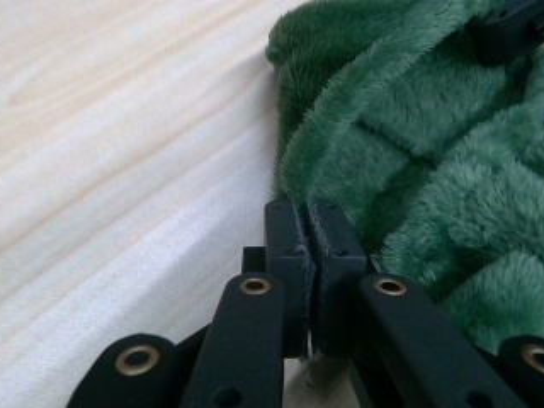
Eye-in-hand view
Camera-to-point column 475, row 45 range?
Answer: 15.0 centimeters
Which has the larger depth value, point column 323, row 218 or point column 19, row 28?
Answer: point column 19, row 28
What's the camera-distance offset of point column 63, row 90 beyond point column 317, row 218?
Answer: 5.1 centimeters
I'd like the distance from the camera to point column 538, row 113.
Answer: 12.3 centimeters
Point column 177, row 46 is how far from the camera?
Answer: 16.4 centimeters
